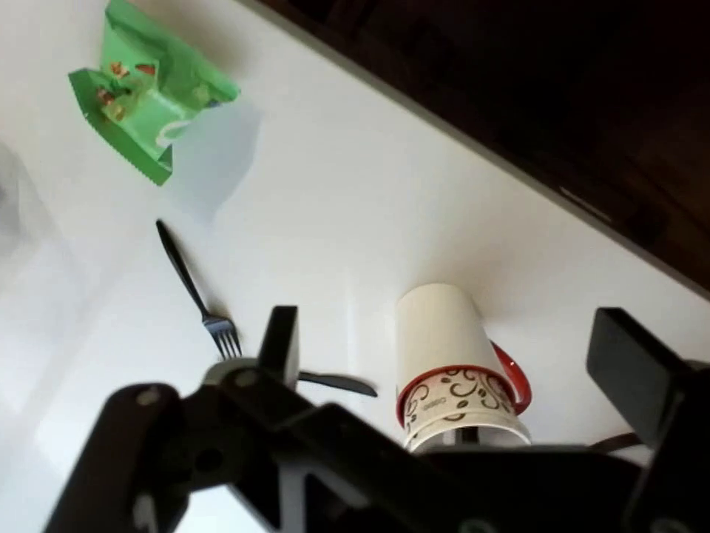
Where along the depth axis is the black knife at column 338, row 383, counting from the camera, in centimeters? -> 53.7 centimeters
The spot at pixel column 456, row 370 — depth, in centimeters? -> 38.4 centimeters
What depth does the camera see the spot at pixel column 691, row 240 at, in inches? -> 27.9 inches
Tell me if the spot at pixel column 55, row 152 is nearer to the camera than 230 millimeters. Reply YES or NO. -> NO
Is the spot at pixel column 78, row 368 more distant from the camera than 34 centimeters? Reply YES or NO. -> YES
